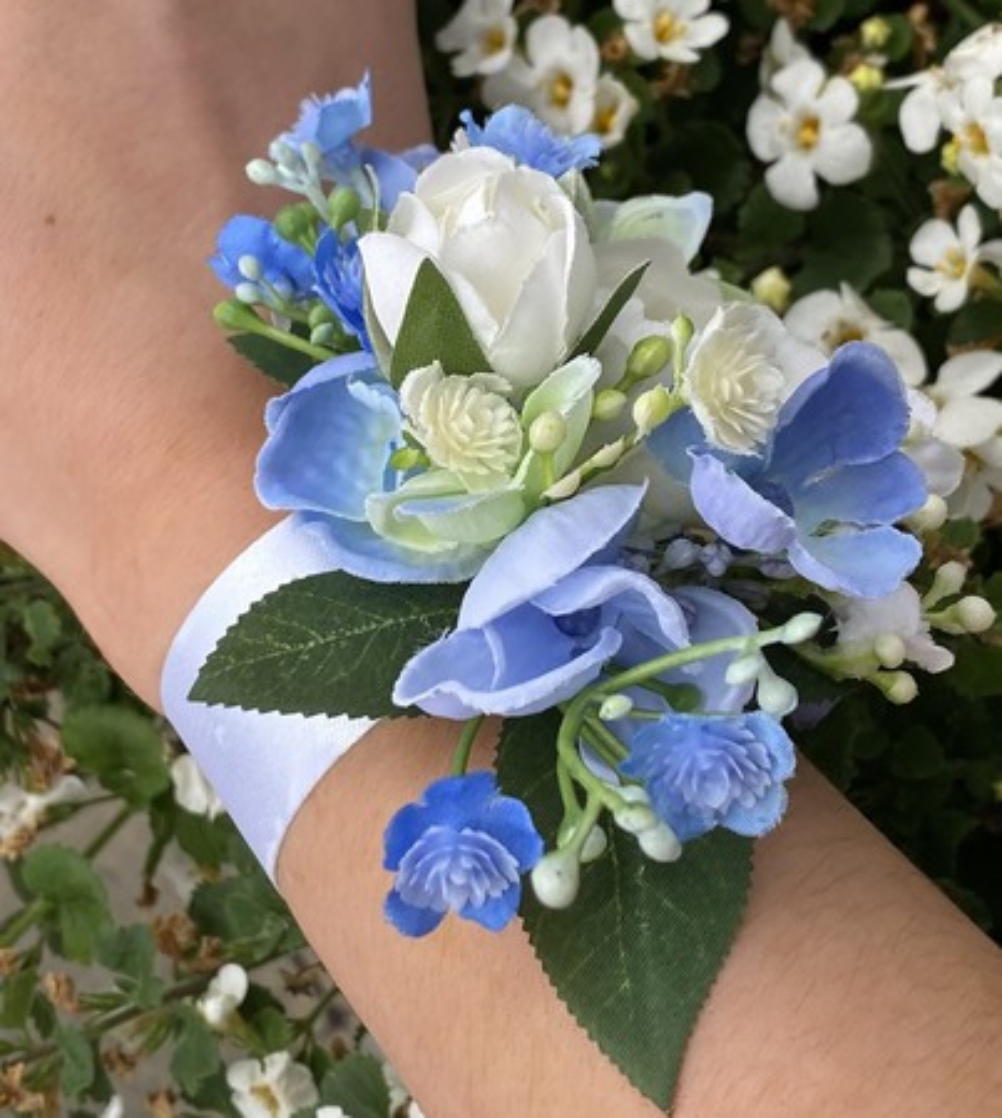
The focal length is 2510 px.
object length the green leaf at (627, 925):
2 inches
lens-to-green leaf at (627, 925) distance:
12 inches
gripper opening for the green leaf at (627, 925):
1 inch
